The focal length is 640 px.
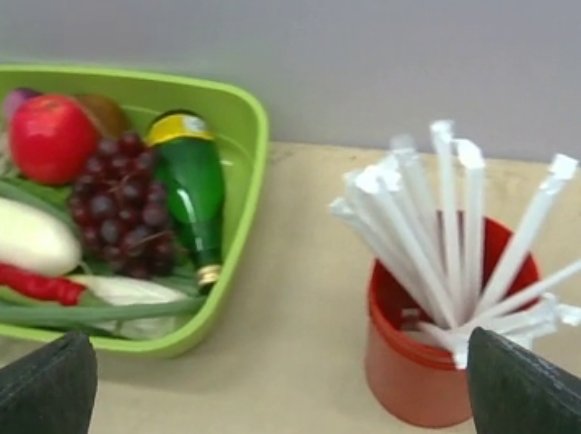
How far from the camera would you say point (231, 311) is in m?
0.571

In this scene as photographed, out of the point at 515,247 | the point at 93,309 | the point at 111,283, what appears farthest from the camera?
the point at 111,283

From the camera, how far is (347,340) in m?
0.545

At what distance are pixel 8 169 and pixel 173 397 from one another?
27.0cm

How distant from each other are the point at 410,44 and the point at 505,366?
18.52 inches

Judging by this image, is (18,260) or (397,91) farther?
(397,91)

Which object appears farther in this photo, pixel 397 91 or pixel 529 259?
pixel 397 91

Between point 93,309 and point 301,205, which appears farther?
point 301,205

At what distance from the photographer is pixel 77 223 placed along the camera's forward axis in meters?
0.523

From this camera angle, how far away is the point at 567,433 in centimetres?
9.4

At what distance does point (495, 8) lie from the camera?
0.512m

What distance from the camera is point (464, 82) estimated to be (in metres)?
0.575

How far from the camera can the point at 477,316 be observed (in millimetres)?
431

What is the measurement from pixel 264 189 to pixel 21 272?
0.240 meters

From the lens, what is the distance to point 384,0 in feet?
1.721

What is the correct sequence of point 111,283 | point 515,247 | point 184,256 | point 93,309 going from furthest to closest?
1. point 184,256
2. point 111,283
3. point 93,309
4. point 515,247

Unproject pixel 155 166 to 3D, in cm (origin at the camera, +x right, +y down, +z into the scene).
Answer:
(-11.7, -4.3, 55.9)

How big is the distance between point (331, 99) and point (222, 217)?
0.511ft

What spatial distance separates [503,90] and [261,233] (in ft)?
0.834

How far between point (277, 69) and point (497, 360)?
508mm

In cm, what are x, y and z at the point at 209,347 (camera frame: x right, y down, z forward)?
(-7.1, 11.4, 55.3)

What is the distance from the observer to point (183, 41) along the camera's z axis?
0.597 m

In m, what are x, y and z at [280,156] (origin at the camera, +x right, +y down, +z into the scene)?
(-0.010, -0.061, 0.665)
